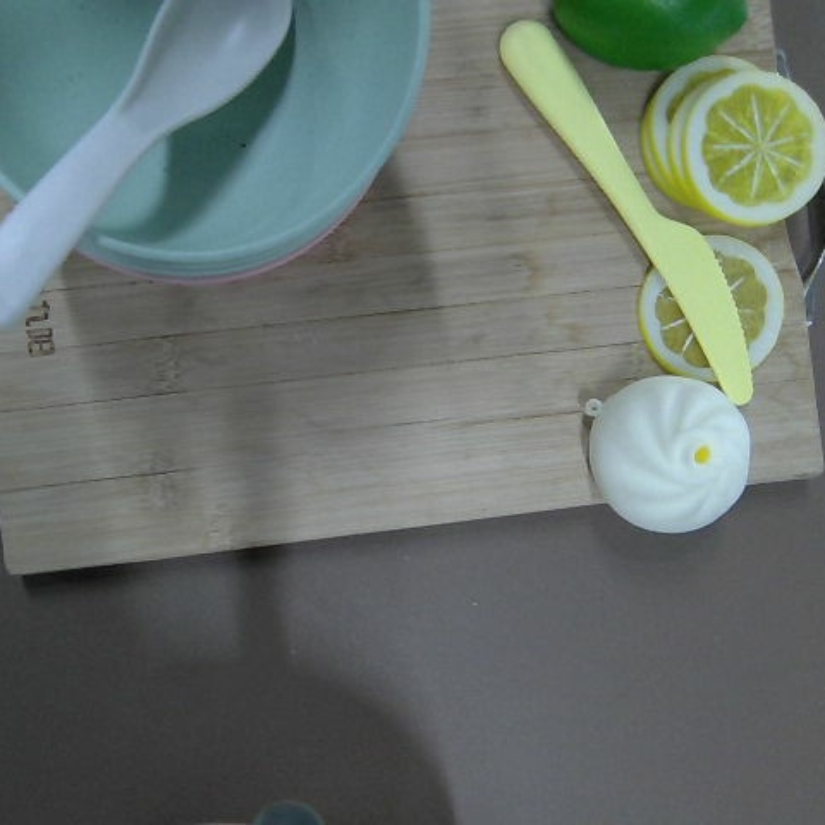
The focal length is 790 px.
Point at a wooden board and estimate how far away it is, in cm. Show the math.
Pixel: (391, 382)
Edge pixels: (37, 313), (629, 237)
Span in the image = sqrt((629 - 37)**2 + (313 - 237)**2) = 597 px
Actual span ~ 23.9 cm
Depth = focal length * actual span / span in the image = 790 * 23.9 / 597 = 31.6 cm
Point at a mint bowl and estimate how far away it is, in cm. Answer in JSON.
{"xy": [253, 181], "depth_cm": 26.1}
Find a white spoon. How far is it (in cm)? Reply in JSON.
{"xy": [208, 47], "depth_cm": 24.9}
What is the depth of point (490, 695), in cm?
32.6
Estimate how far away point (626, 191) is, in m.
0.318
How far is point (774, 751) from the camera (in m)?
0.329
